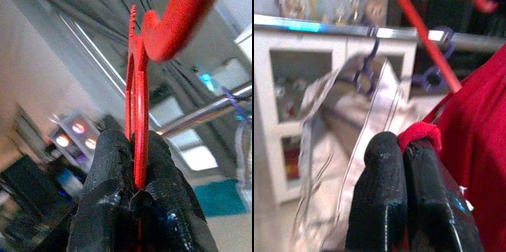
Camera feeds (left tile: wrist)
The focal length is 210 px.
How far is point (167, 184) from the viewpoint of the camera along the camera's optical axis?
0.209ft

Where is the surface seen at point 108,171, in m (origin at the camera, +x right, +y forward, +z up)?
(-0.005, 0.063, -0.014)

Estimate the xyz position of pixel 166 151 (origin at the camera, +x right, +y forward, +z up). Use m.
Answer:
(0.015, 0.081, -0.010)

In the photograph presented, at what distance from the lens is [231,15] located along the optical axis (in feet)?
3.04

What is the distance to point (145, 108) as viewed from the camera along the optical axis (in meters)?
0.06

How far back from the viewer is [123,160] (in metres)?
0.07

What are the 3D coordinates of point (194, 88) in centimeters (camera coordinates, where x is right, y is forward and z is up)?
(36.3, 113.5, 19.8)

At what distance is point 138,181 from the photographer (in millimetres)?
62

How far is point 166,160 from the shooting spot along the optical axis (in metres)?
0.07

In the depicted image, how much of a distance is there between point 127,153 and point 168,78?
1.19m

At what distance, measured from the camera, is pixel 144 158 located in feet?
0.21

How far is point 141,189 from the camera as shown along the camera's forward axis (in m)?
0.06

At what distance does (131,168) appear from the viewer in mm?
65
